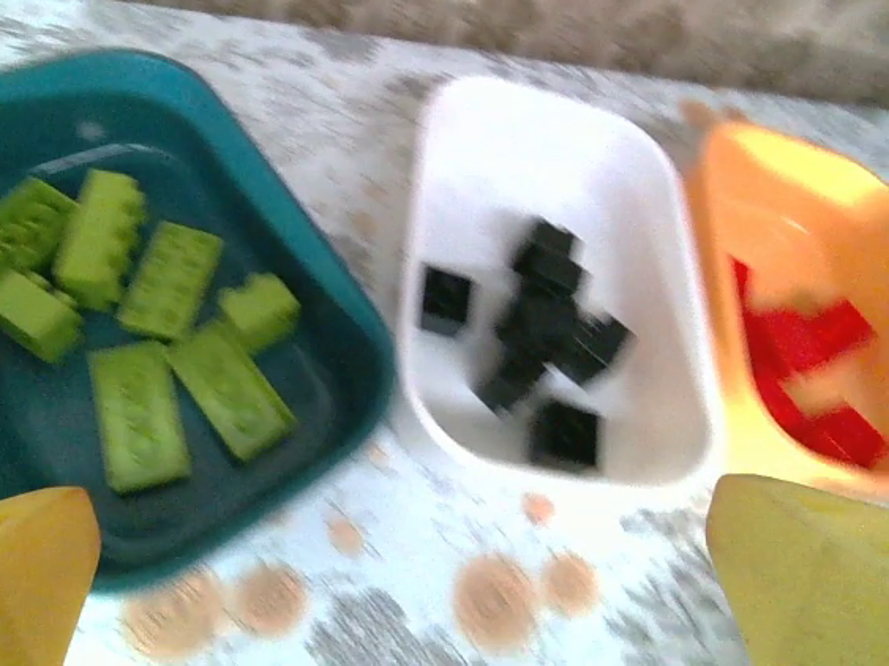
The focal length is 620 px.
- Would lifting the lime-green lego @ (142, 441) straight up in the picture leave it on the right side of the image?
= no
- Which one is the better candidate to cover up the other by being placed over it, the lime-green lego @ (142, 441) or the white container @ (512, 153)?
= the white container
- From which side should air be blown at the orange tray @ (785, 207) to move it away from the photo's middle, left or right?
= left
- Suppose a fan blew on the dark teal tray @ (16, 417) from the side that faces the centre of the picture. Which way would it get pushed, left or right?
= left
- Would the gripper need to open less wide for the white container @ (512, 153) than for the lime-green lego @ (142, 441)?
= no
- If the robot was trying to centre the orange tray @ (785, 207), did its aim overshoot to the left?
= yes
